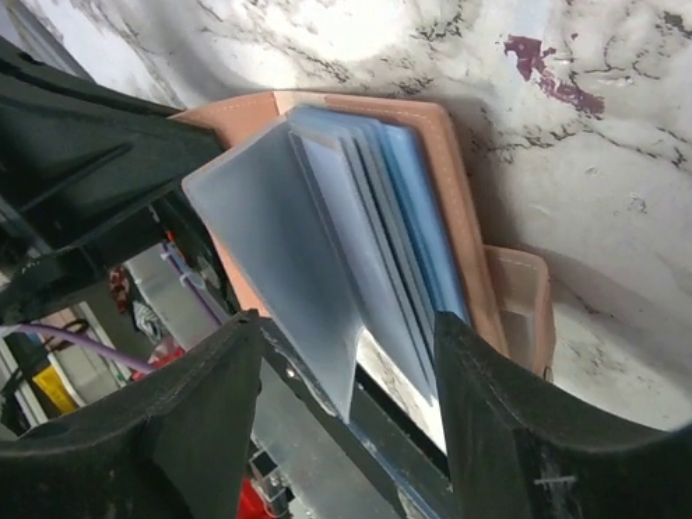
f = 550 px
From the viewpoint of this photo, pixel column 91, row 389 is 2205 mm away.
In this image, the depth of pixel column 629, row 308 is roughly 127 mm.
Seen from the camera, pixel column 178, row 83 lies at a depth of 288 mm.
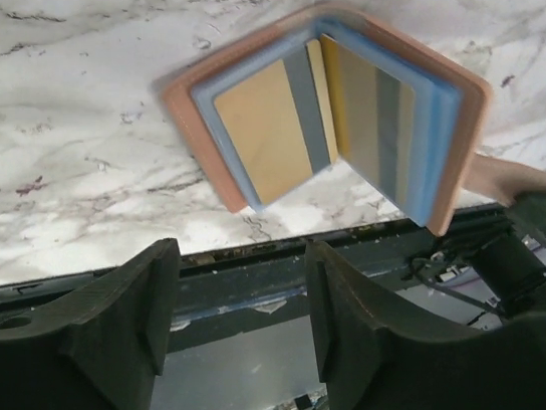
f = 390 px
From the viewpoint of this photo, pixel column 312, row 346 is 549 mm away.
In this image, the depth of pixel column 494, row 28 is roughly 223 mm.
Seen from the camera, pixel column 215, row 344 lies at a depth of 406 mm.
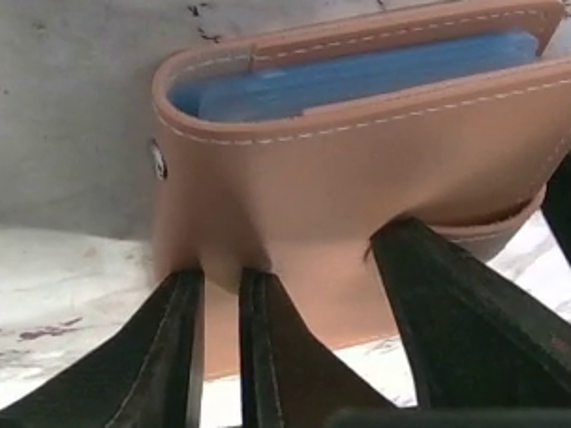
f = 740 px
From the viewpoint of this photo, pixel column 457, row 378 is 137 mm away.
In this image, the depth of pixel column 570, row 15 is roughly 142 mm.
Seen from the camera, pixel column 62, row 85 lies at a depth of 107 mm.
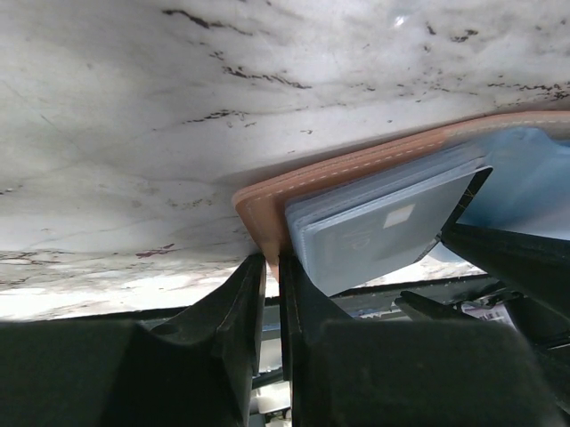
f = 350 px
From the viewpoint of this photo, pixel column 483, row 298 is 442 mm away.
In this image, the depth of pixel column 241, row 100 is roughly 69 mm.
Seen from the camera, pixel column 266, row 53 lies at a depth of 61 mm.
